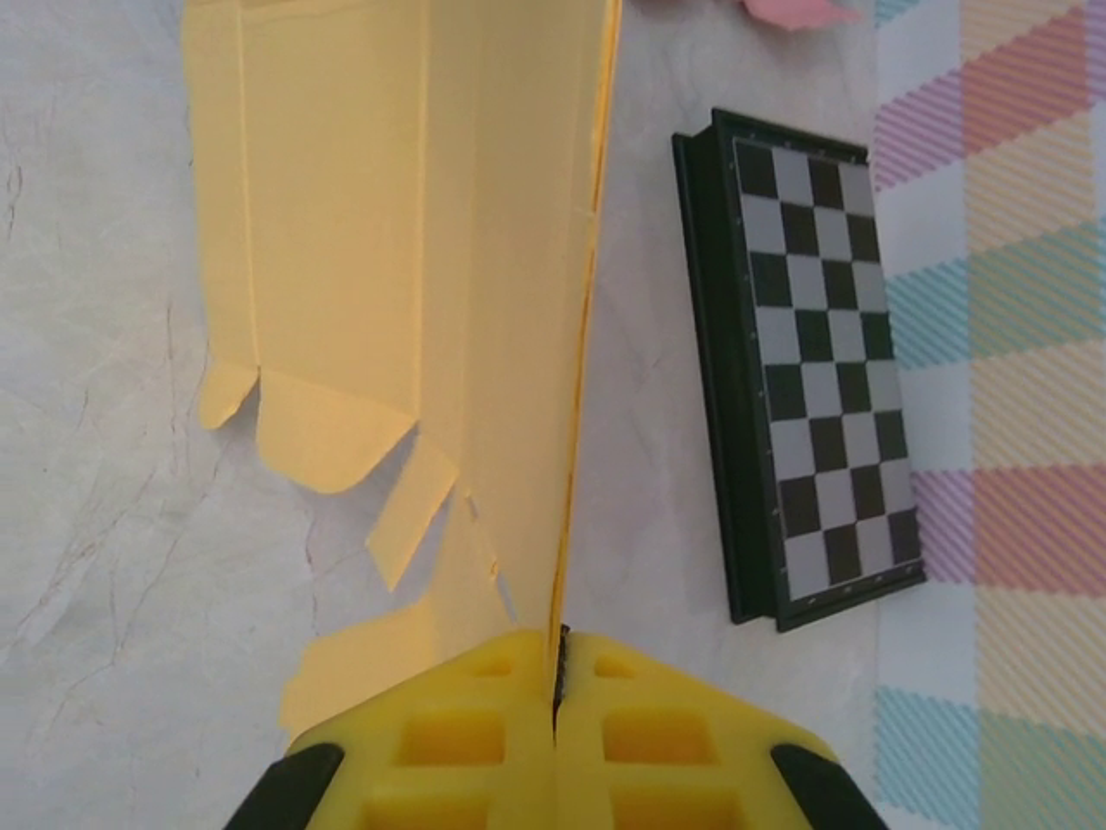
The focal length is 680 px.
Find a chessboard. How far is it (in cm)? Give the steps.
Position in the image: (778, 206)
Endpoints: (768, 125), (829, 613)
Size in the image = √((829 − 768)² + (613 − 125)²) = 492 px
Physical size ≈ 35.0 cm
Distance from the camera = focal length × physical size ÷ size in the image = 680 × 35.0 ÷ 492 = 48.4 cm
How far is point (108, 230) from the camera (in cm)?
30.0
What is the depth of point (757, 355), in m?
0.459
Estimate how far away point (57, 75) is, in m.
0.296
